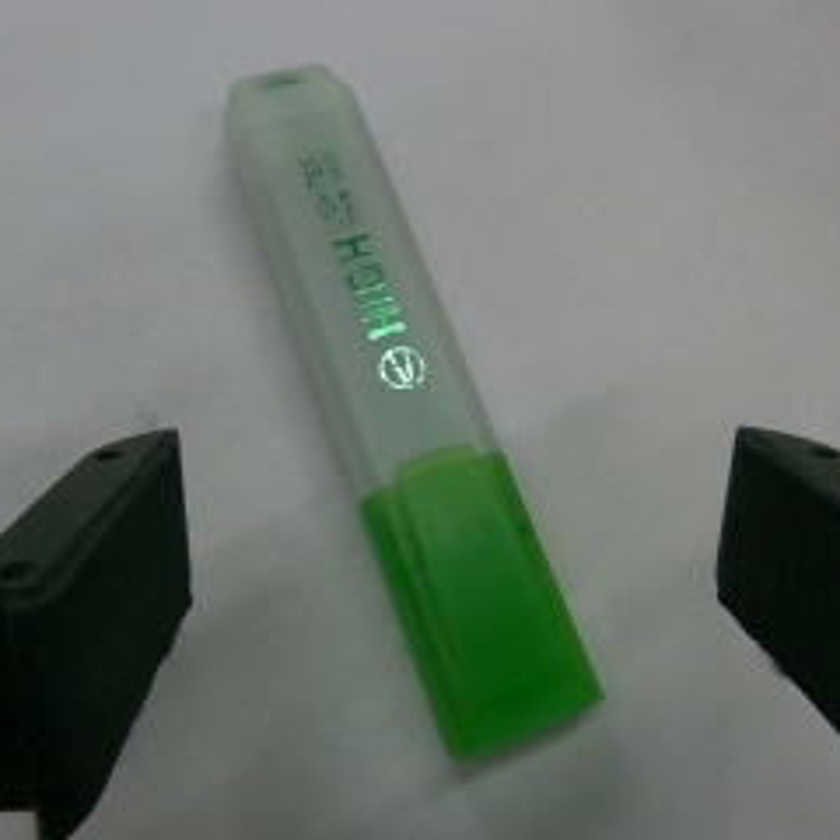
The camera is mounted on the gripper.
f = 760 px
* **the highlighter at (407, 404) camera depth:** 12 cm
